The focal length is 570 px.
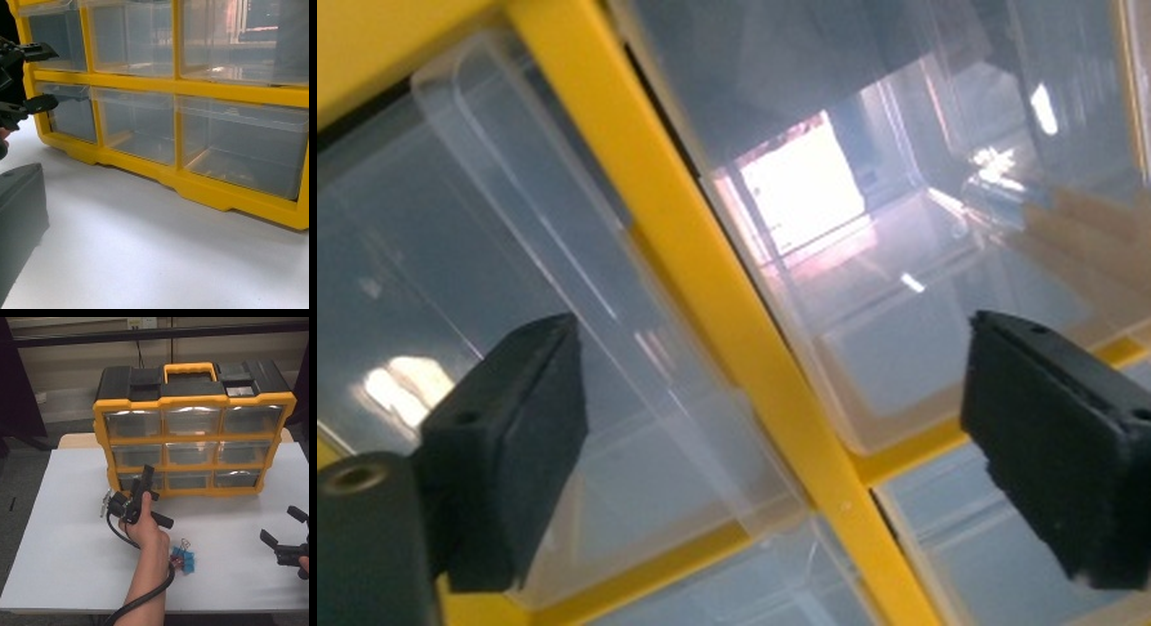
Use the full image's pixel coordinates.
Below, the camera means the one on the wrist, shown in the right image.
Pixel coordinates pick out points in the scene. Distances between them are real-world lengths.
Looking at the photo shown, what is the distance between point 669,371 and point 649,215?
30 mm

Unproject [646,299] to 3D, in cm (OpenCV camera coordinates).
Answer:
(-1.6, -0.3, 10.4)

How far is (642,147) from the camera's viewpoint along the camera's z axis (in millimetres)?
93

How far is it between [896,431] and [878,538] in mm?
29

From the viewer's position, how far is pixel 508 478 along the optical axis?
0.066 metres

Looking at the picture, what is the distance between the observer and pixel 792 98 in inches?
4.31

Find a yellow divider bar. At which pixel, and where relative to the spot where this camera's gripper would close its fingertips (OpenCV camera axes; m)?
[743,324], offset (-0.005, -0.005, -0.004)

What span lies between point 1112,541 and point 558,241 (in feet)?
0.290

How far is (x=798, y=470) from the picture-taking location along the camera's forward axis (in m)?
0.128

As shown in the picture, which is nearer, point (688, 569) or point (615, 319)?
point (615, 319)

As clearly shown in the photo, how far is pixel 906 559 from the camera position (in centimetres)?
15.6

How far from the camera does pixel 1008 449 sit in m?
0.088

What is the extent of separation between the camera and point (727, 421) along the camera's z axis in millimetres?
118

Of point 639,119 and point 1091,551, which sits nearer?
point 1091,551

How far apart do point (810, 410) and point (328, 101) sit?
0.325 feet

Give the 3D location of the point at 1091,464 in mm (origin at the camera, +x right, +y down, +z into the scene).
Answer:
(44, 19, 70)

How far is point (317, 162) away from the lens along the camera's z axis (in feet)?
0.336

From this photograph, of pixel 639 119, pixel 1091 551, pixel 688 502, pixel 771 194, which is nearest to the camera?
pixel 1091 551
